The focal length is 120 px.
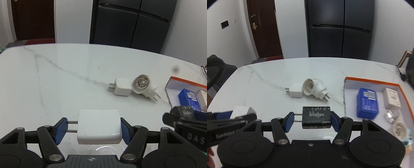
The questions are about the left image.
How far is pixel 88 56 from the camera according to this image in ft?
1.51

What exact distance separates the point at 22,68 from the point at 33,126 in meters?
0.23

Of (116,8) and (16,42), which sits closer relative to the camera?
(116,8)

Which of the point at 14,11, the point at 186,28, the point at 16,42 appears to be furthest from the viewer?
the point at 16,42

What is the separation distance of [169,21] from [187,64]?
88.1 cm

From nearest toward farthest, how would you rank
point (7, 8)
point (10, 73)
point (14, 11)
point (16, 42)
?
point (10, 73) → point (7, 8) → point (14, 11) → point (16, 42)

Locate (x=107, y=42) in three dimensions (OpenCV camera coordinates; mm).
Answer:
(51, -456, 1328)

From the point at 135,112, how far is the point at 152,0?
1243 millimetres

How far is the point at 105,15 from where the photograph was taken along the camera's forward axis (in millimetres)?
1111

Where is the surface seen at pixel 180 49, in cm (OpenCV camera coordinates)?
(83.8, -38.1, 113.5)

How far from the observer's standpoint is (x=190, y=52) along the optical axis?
990 millimetres

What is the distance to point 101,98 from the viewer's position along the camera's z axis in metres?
0.33

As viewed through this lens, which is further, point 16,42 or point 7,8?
point 16,42

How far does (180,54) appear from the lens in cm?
113.9

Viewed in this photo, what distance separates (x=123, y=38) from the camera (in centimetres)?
129.8

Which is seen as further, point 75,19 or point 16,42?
point 16,42

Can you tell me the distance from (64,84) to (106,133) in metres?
0.25

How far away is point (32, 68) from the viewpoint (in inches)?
14.56

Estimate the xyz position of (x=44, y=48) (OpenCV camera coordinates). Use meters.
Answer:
(-0.243, -0.152, 0.468)

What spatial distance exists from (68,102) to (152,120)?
218mm

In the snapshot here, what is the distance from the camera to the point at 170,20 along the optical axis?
1181 millimetres

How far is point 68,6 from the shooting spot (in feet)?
3.19

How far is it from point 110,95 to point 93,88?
0.169ft
